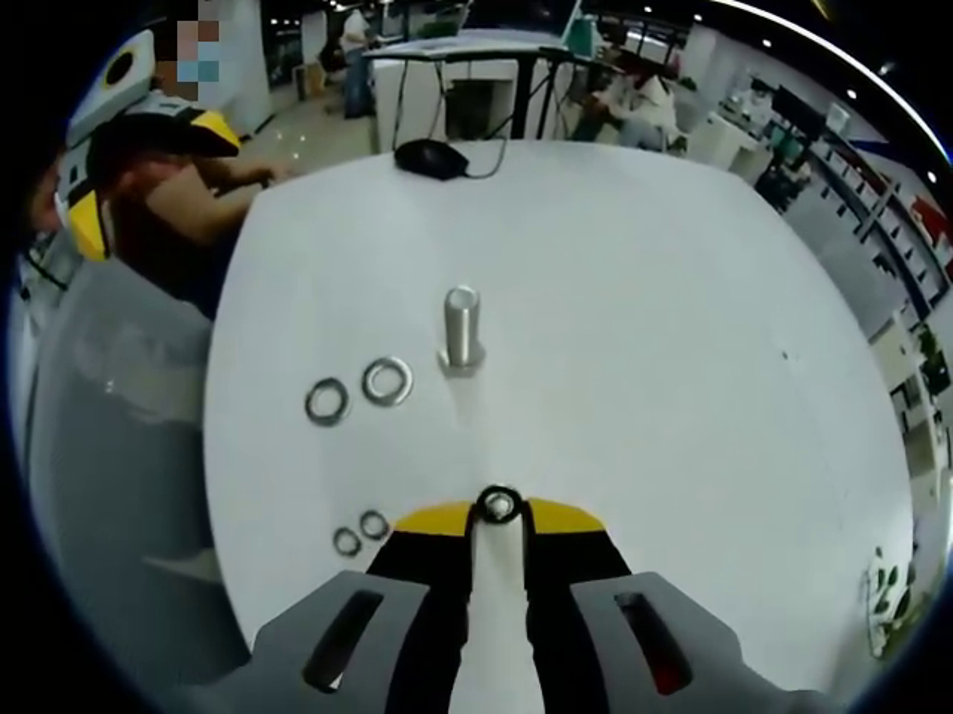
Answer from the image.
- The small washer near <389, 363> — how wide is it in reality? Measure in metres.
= 0.037
